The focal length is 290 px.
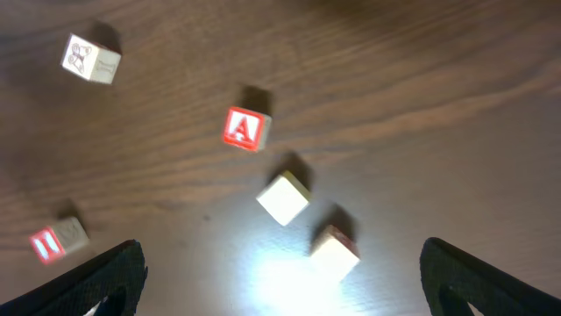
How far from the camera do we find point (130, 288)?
8.8 cm

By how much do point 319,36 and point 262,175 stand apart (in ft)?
0.43

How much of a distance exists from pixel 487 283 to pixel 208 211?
0.797 ft

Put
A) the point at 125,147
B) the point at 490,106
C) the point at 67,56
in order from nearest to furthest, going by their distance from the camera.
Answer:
the point at 490,106, the point at 67,56, the point at 125,147

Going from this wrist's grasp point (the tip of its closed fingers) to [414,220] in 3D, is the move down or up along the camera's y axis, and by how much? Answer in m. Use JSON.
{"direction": "down", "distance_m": 0.021}

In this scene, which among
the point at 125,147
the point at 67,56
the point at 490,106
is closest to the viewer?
the point at 490,106

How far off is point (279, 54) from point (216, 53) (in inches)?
2.28

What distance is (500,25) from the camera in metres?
0.22

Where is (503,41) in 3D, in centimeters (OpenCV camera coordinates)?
(17.5, -8.9, 21.9)

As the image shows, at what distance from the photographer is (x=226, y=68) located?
0.26 m

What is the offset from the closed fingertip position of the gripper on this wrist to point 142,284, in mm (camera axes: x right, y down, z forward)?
(-46, 9, 1)

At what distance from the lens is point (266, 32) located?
247 millimetres

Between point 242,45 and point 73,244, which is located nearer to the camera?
point 242,45

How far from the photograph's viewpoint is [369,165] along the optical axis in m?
0.25

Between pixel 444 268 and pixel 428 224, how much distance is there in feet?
0.61

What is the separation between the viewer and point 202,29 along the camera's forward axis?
256 millimetres

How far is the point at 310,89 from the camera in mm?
247

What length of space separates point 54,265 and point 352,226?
1.073 ft

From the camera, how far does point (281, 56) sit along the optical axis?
24.8 centimetres

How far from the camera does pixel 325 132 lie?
249mm

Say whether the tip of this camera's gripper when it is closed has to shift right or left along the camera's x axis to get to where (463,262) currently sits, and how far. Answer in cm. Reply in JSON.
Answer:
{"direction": "right", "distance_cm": 4.8}

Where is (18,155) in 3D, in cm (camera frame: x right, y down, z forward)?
(-28.1, -0.1, 30.6)

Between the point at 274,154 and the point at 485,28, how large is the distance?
19.5 centimetres

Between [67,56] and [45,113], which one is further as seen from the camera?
[45,113]

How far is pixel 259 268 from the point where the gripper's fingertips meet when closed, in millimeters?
194

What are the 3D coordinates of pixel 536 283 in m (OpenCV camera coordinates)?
(0.215, 0.106, 0.235)

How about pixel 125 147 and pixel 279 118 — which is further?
pixel 125 147
